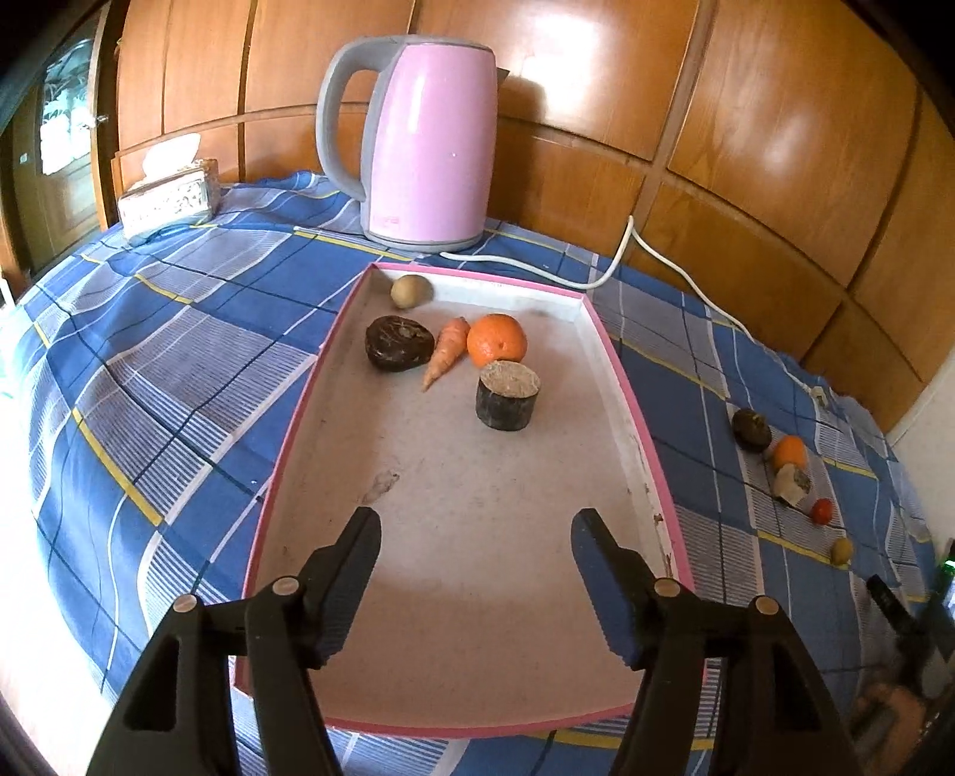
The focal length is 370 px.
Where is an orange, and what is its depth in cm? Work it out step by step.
Position in the image: (495, 338)
Edges: (466, 344), (525, 334)
Size in the image = sqrt((525 - 466)^2 + (344 - 334)^2) = 60 px
Real size ≈ 3.7 cm
Depth = focal length * real size / size in the image = 370 * 3.7 / 60 = 22.8 cm
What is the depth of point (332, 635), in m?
0.07
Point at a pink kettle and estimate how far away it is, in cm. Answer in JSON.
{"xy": [422, 190], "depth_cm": 30.7}
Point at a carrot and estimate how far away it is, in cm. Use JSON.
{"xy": [452, 341], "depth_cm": 23.6}
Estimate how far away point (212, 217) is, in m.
0.41
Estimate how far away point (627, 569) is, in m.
0.08
